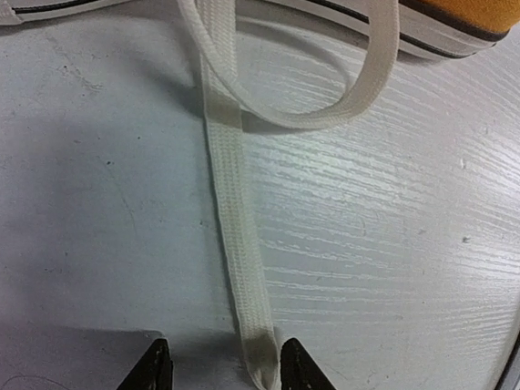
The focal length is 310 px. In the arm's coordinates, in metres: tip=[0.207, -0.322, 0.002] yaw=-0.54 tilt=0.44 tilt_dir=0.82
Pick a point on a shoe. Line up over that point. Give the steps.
Shoe: at (451, 18)
Where the gripper would land: (230, 345)
Gap right in the picture ≈ 0.062 m
Gap up in the picture ≈ 0.103 m
Picture right, in the arm's axes = (cos(yaw), sin(yaw)) = (cos(-0.54), sin(-0.54)) = (0.858, -0.514)
Picture up, in the arm's axes = (-sin(yaw), cos(yaw)) = (0.514, 0.858)
Move = gap right * picture right + gap up * picture up = 0.062 * (0.858, -0.514) + 0.103 * (0.514, 0.858) = (0.106, 0.057) m
Goal = tip + move = (0.207, -0.322) + (0.106, 0.057) = (0.313, -0.265) m
Length of the move = sqrt(0.106^2 + 0.057^2) = 0.120 m
Lined up already (within 0.02 m)? 0.120 >= 0.02, so no
